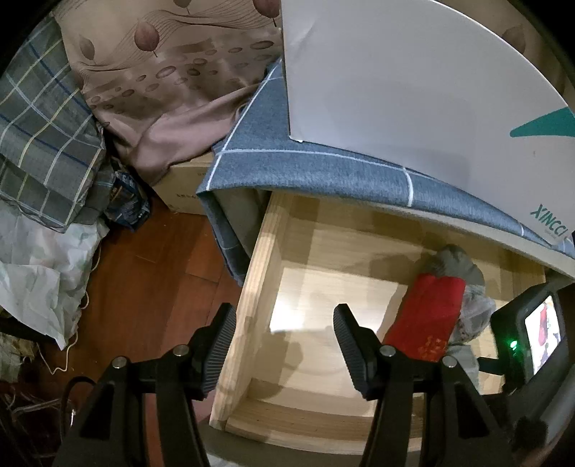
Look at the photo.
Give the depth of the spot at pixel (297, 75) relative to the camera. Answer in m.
Somewhere near 0.096 m.
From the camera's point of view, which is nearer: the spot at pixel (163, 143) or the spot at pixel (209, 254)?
It's the spot at pixel (163, 143).
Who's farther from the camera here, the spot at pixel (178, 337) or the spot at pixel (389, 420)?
The spot at pixel (178, 337).
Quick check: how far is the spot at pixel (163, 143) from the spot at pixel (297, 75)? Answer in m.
That's roughly 0.487 m.
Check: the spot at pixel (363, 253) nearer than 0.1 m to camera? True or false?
False.
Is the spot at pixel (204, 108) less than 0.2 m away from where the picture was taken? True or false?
False.
